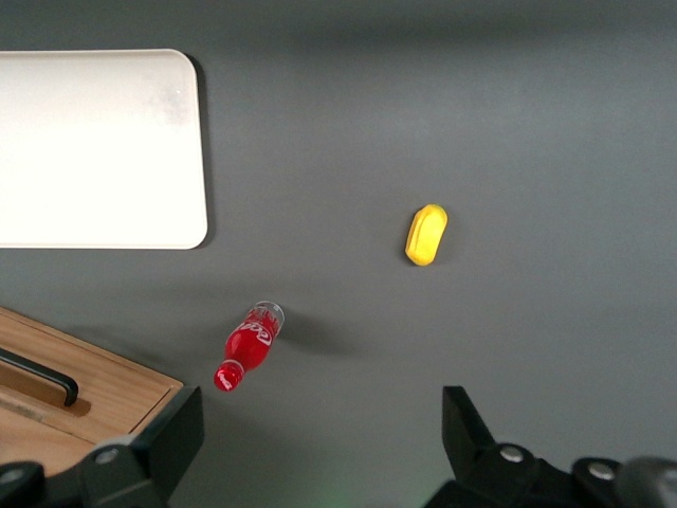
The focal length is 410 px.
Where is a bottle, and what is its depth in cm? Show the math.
Position in the image: (248, 344)
Edges: (230, 336), (265, 356)
Span in the image = √((265 − 230)² + (356 − 336)²) = 40 px
Real span ≈ 4.9 cm
Distance = focal length × real span / span in the image = 410 × 4.9 / 40 = 50.2 cm
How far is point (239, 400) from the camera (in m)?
0.644
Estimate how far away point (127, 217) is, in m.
0.582
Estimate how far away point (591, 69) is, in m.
0.520
